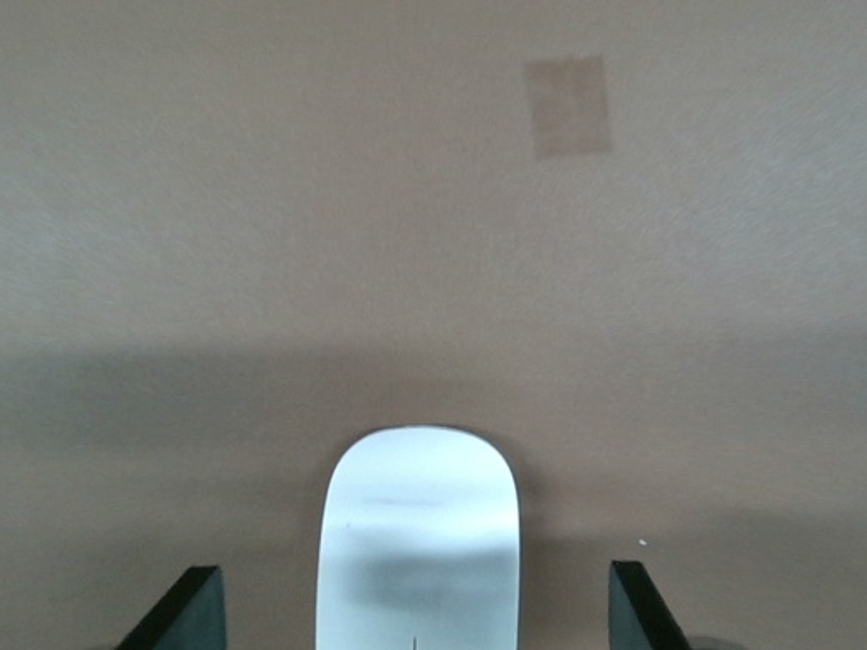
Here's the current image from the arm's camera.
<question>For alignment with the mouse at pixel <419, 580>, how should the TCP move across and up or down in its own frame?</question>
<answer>Left 0.2 cm, down 1.2 cm</answer>
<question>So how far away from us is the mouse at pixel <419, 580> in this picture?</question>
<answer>~18.8 cm</answer>
